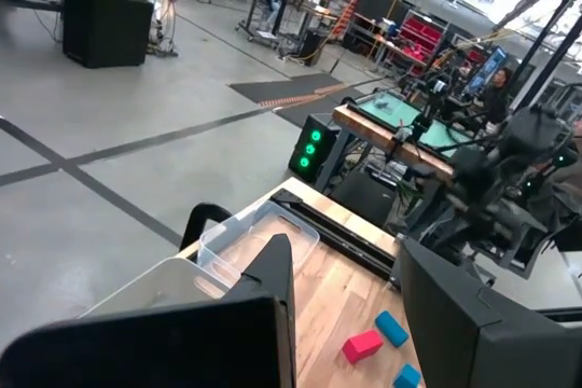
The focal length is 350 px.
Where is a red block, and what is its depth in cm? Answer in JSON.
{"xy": [360, 346], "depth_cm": 55.3}
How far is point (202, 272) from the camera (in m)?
0.481
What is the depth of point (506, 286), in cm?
271.4
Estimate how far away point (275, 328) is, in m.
0.042
